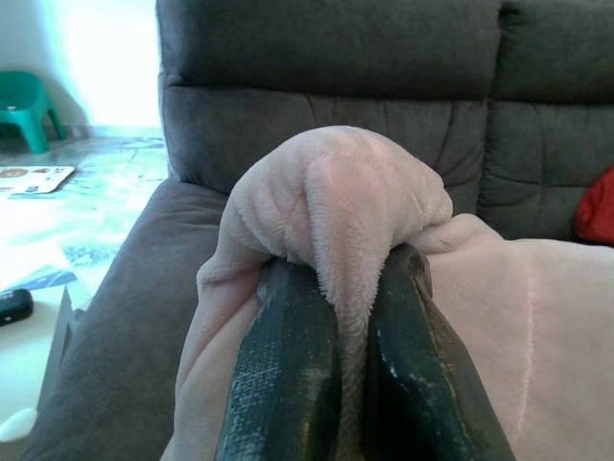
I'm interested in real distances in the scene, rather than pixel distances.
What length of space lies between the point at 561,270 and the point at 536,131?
2.941 feet

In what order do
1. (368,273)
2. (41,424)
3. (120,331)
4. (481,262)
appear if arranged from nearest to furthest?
(368,273)
(481,262)
(41,424)
(120,331)

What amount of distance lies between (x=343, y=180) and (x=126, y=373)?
0.349m

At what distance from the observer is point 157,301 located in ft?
1.399

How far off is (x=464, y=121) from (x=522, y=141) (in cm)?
14.8

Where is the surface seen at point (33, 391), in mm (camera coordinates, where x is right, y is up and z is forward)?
(-415, -246, 577)

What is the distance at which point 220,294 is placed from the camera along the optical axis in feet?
0.346

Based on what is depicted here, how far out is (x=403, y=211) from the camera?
7.8cm

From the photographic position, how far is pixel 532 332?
0.100 m

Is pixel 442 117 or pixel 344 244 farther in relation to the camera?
pixel 442 117

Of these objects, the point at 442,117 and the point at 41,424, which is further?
the point at 442,117

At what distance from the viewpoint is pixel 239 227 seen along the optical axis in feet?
0.300

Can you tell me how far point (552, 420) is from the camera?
3.48 inches

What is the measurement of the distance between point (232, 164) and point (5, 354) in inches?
19.36

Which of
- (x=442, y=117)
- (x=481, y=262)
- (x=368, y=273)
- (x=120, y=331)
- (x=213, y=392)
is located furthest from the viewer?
(x=442, y=117)

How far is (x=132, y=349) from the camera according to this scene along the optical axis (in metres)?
0.365

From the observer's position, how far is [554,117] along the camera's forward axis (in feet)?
2.840

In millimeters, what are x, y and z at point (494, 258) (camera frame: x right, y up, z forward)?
(55, -9, 114)

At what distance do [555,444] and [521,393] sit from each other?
0.011 metres

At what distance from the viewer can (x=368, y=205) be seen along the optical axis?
2.69 inches

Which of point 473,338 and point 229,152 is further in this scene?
point 229,152

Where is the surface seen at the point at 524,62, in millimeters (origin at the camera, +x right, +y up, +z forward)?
(461, 354, 825)

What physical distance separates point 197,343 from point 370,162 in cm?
6.6
